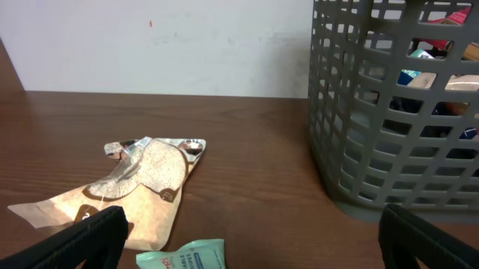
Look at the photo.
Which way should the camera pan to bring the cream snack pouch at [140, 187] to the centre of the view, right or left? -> left
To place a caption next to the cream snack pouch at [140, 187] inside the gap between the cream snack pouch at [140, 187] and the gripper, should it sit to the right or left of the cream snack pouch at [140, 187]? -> right
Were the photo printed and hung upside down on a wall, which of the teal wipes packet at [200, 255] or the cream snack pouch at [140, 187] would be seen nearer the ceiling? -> the teal wipes packet
